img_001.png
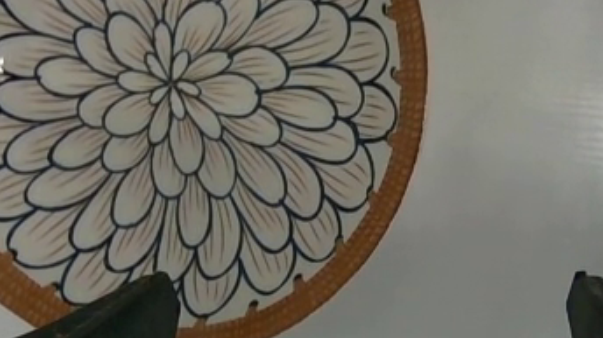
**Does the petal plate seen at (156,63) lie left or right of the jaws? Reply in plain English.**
Should be left.

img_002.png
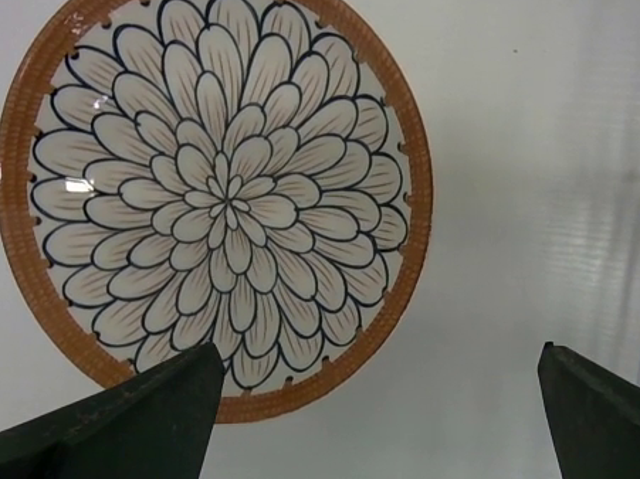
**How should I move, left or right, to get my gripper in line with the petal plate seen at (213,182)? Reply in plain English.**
Left for the petal plate seen at (213,182).

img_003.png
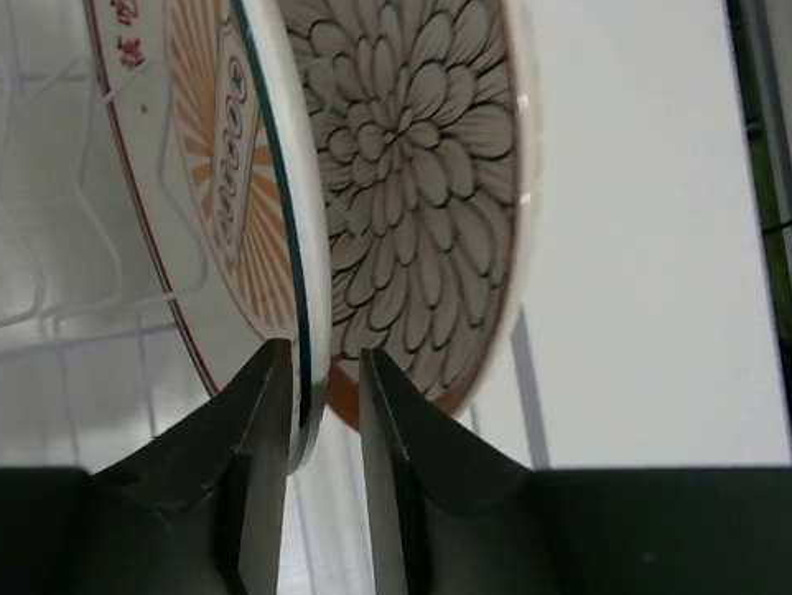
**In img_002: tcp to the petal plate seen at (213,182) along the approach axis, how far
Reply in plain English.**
Roughly 5.0 inches ahead of the tips.

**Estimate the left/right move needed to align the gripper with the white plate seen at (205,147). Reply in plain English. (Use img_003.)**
Just about 1.4 inches to the left.

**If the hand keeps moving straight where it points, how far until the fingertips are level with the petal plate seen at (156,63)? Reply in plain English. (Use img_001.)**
5.0 inches or so.

